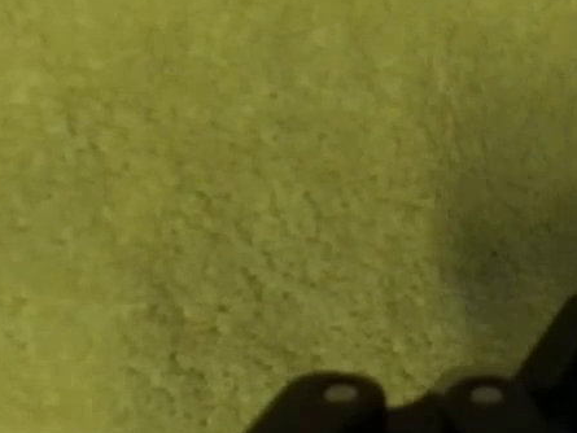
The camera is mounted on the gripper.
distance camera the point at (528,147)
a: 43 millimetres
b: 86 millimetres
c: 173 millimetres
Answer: c
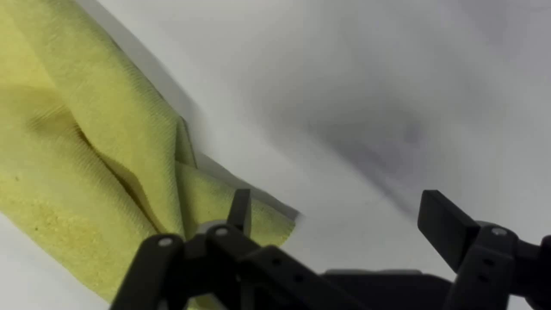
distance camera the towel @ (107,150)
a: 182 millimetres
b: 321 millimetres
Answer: a
